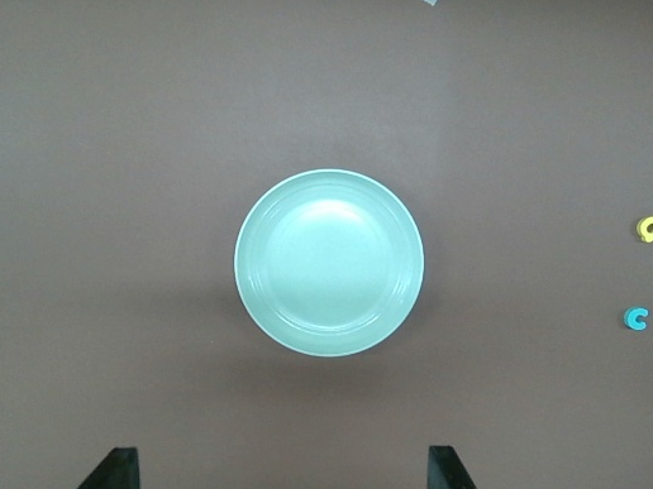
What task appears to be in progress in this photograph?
No task is clearly under way, as the open gripper is holding nothing over the surface.
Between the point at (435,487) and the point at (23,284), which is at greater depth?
the point at (23,284)
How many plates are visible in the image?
One plate
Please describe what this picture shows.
A pale green plate rests on a plain greyish-brown surface, with a yellow and a blue letter-shaped piece near the right edge and two dark gripper fingers at the bottom.
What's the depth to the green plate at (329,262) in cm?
53.2 cm
